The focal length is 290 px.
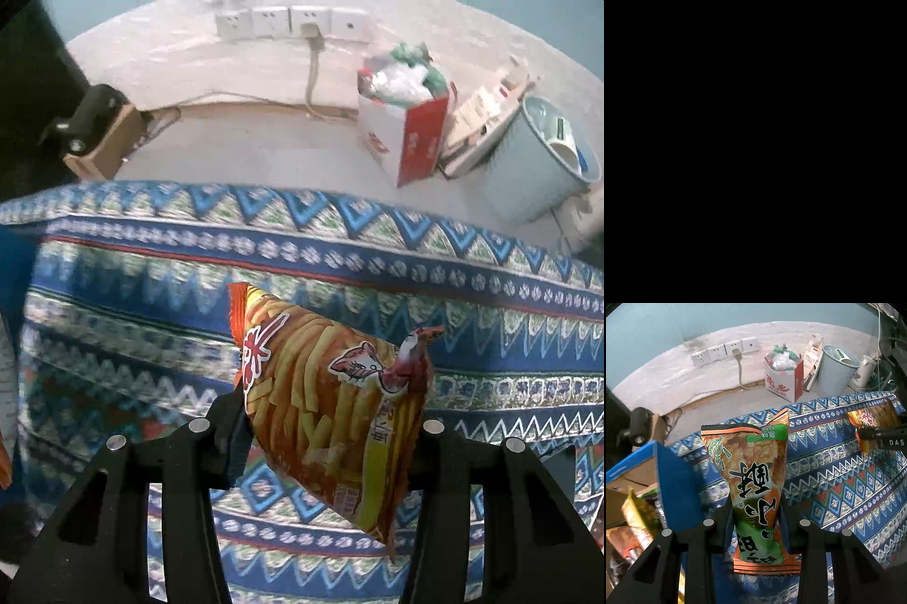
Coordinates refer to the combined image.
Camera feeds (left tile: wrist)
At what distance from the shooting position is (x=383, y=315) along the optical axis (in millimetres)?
181

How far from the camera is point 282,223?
182mm

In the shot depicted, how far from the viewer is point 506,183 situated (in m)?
0.506

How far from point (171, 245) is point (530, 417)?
0.310 meters

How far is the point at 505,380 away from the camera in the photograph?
17.2 cm

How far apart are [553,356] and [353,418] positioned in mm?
213

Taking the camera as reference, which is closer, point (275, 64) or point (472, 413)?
point (472, 413)

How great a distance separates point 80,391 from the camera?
175mm

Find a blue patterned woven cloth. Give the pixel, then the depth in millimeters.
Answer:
(491, 325), 172 millimeters

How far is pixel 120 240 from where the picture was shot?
19.4cm

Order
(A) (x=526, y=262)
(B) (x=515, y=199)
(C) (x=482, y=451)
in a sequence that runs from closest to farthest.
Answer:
(C) (x=482, y=451) < (A) (x=526, y=262) < (B) (x=515, y=199)

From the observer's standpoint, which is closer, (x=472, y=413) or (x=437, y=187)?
(x=472, y=413)

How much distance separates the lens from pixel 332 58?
48.0cm

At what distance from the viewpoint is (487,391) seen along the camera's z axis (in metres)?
0.172

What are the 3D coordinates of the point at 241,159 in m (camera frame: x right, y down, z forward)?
(-0.153, -0.358, 0.648)

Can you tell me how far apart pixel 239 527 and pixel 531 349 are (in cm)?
26.2

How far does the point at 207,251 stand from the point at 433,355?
6.65 inches

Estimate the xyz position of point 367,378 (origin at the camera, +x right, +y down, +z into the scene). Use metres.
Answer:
(0.019, 0.023, 0.082)
